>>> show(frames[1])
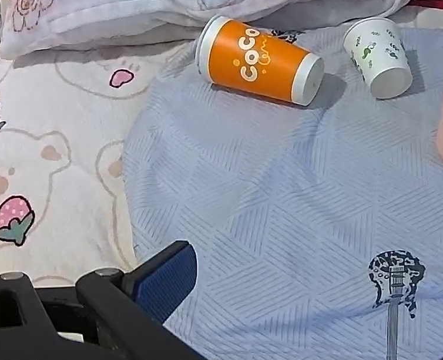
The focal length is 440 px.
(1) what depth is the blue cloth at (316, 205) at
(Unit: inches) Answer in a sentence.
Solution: The blue cloth at (316, 205) sits 16.0 inches from the camera.
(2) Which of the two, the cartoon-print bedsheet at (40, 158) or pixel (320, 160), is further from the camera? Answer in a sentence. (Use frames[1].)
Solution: Seen from the camera, of the cartoon-print bedsheet at (40, 158) and pixel (320, 160) the further one is the cartoon-print bedsheet at (40, 158).
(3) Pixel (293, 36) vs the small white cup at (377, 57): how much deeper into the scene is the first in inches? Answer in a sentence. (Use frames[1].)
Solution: Measured from the camera, pixel (293, 36) sits behind the small white cup at (377, 57) by 4.3 inches.
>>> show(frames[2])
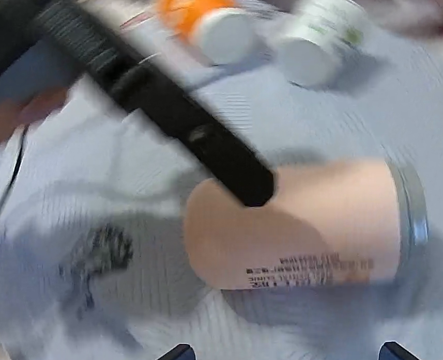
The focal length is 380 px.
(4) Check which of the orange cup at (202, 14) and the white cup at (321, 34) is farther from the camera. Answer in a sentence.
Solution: When the orange cup at (202, 14) and the white cup at (321, 34) are compared by camera distance, the farther is the orange cup.
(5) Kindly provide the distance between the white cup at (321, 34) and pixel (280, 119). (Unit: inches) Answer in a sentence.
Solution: The distance from the white cup at (321, 34) to pixel (280, 119) is 3.2 inches.
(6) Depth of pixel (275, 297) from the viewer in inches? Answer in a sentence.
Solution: Seen from the camera, pixel (275, 297) lies at a depth of 8.2 inches.
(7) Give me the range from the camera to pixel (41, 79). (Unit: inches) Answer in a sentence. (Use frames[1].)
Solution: From where the picture was taken, pixel (41, 79) is about 24.9 inches away.
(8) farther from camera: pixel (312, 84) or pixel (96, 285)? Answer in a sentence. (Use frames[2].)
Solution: Comparing pixel (96, 285) and pixel (312, 84), the more distant object is pixel (312, 84).
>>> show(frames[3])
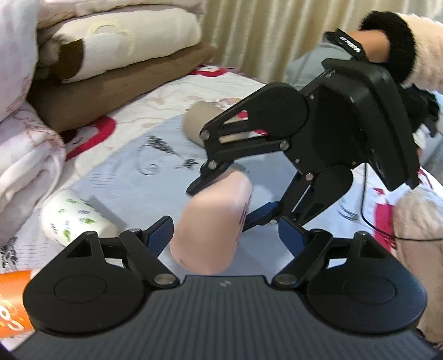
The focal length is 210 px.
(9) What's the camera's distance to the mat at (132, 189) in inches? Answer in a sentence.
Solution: The mat at (132, 189) appears at a camera distance of 11.0 inches.
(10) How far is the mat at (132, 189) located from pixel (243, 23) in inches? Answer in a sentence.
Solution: The segment joining the mat at (132, 189) and pixel (243, 23) has a length of 40.5 inches.
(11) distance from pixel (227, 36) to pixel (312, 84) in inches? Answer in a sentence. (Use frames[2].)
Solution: Pixel (227, 36) and pixel (312, 84) sit about 3.7 inches from each other.
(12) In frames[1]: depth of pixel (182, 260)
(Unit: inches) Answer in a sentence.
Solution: Pixel (182, 260) appears at a camera distance of 5.4 inches.
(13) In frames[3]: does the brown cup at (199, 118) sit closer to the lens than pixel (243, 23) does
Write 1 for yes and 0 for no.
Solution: 1
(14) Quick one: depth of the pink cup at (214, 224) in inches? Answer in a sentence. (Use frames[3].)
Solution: Seen from the camera, the pink cup at (214, 224) lies at a depth of 5.9 inches.
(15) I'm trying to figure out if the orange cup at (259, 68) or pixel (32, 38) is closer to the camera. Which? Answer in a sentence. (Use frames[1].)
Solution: Depth-wise, of the orange cup at (259, 68) and pixel (32, 38), the nearer is the orange cup at (259, 68).
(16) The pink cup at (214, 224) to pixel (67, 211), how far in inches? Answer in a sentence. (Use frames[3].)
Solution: The vector from the pink cup at (214, 224) to pixel (67, 211) has a length of 6.3 inches.
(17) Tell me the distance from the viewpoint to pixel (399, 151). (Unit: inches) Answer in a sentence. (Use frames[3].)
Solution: The distance between the lens and pixel (399, 151) is 3.3 inches.
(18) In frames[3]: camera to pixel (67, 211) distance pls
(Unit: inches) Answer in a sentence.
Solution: Measured from the camera, pixel (67, 211) is 6.7 inches away.
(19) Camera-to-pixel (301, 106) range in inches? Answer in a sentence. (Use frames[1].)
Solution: The picture puts pixel (301, 106) at a depth of 19.0 inches.
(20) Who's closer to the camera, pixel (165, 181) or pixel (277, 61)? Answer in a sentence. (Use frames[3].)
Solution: Pixel (165, 181) and pixel (277, 61) differ in depth, and the closer of them is pixel (165, 181).
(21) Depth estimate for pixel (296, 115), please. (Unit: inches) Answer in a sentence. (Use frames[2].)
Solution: The estimated depth of pixel (296, 115) from the camera is 12.2 inches.
